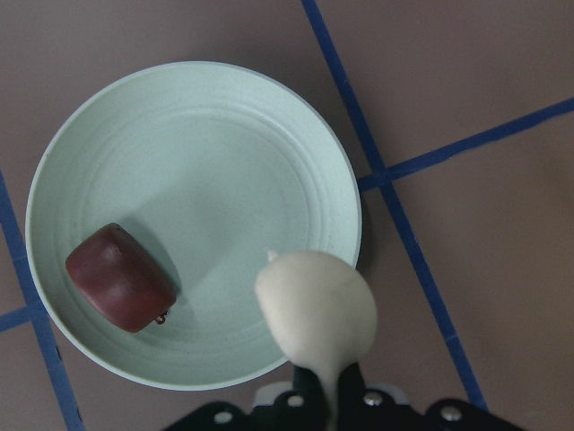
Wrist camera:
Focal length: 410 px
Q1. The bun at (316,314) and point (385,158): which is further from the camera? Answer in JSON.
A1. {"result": "point (385,158)"}

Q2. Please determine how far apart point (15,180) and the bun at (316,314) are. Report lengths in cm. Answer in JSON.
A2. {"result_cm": 23.4}

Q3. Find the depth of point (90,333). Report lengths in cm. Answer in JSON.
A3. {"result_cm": 24.3}

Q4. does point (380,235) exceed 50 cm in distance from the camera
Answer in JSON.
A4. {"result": false}

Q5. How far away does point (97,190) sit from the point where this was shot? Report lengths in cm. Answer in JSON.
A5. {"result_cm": 26.6}

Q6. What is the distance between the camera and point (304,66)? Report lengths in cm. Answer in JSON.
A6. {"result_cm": 29.3}

